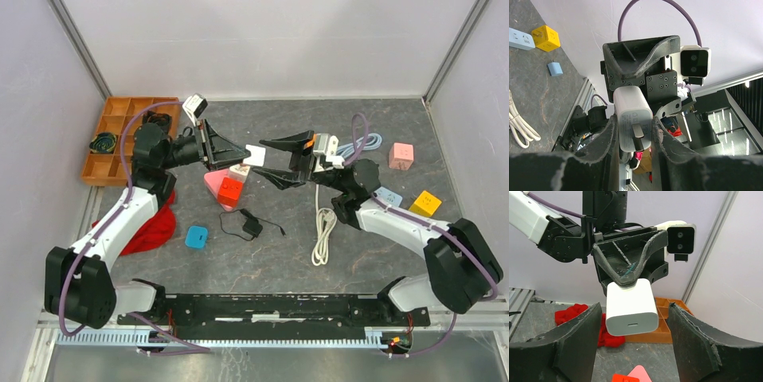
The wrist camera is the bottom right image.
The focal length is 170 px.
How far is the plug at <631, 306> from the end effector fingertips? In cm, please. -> Roughly 1.5 centimetres
